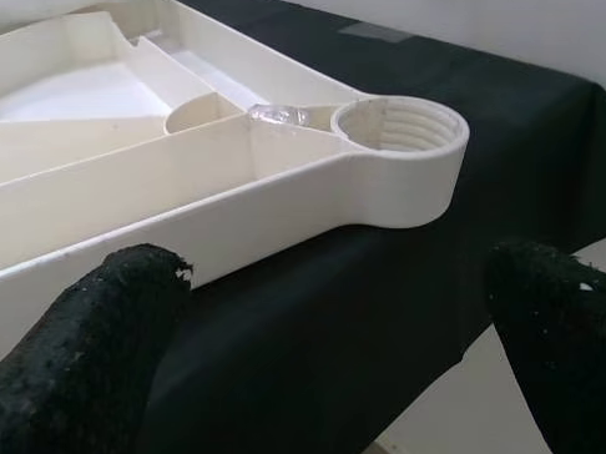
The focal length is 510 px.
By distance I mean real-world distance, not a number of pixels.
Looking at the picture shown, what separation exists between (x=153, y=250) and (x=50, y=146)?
17.0 centimetres

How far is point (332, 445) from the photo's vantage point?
0.755ft

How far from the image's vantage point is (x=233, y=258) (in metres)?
0.189

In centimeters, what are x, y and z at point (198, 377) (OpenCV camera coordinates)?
(-3.3, 4.8, 16.2)

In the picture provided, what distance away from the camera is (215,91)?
0.857ft

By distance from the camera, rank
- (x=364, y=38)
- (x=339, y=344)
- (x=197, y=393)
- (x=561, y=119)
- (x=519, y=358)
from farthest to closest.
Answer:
(x=364, y=38), (x=561, y=119), (x=339, y=344), (x=197, y=393), (x=519, y=358)

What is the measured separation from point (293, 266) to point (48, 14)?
28.1cm

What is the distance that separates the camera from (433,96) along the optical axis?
0.315m

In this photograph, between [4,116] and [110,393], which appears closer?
[110,393]

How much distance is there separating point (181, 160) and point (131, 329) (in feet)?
0.481

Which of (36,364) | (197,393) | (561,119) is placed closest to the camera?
(36,364)

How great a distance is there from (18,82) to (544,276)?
14.07 inches

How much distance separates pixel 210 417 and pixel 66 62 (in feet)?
0.974

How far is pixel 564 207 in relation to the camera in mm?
339

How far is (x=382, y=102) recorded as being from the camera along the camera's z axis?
231 mm

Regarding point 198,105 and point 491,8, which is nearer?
point 198,105

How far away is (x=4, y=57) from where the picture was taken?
0.324 m

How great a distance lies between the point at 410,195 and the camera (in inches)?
8.11

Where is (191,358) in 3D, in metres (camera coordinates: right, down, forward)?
(-0.036, 0.043, 0.163)

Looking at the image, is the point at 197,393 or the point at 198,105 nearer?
the point at 197,393

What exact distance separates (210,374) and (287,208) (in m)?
0.066

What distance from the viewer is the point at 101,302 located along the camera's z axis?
0.236 ft

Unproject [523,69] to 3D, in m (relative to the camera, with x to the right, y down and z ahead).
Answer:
(0.149, -0.107, 0.343)
